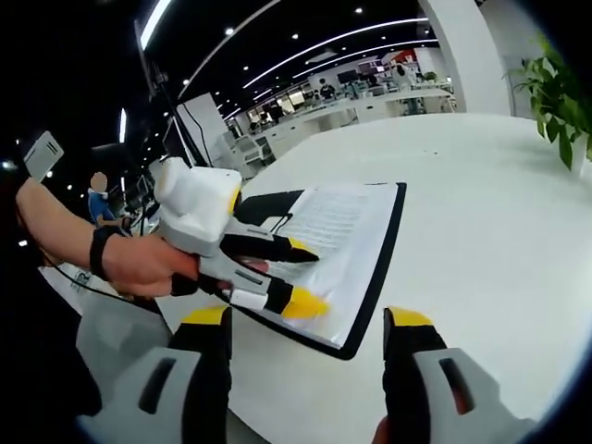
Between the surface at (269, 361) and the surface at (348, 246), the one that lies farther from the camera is the surface at (348, 246).
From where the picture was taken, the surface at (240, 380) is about sixteen centimetres away.
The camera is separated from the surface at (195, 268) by fifteen centimetres.
